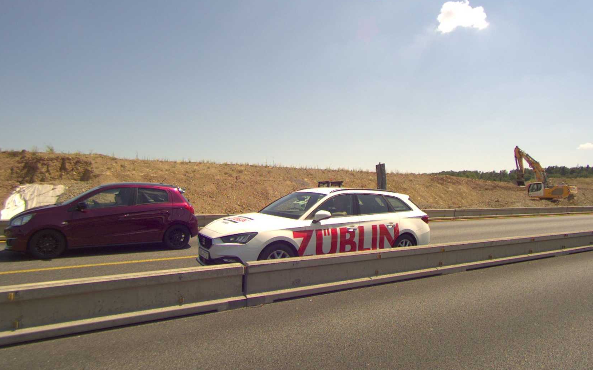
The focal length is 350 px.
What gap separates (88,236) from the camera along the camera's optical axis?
7088 millimetres

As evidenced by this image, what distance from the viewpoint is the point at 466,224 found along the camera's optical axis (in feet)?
45.2

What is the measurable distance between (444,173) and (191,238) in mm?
64464

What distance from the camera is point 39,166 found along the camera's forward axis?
34.1 metres

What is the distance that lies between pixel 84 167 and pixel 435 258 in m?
37.7

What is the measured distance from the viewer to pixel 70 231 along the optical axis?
687cm

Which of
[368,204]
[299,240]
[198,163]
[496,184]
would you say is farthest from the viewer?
[496,184]

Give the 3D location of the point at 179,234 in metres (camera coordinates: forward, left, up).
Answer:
(7.99, 2.69, -1.08)

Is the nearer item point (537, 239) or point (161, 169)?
point (537, 239)

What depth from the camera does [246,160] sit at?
46366 millimetres

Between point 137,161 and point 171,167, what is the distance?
372 cm

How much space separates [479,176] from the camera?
71.1 metres

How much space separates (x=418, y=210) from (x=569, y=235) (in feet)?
16.3

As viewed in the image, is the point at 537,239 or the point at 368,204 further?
the point at 537,239

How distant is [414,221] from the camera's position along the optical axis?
268 inches

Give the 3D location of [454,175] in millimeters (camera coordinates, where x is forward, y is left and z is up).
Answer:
(66629, -29517, 1668)

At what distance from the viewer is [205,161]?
141 feet

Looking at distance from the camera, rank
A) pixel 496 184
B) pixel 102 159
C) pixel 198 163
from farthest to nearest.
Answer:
pixel 496 184
pixel 198 163
pixel 102 159

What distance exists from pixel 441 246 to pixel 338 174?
1795 inches

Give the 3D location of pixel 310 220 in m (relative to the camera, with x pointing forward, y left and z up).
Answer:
(5.59, -0.21, -0.54)

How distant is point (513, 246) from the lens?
762cm

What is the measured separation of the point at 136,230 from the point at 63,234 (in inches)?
52.5

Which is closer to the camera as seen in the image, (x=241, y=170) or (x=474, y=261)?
(x=474, y=261)
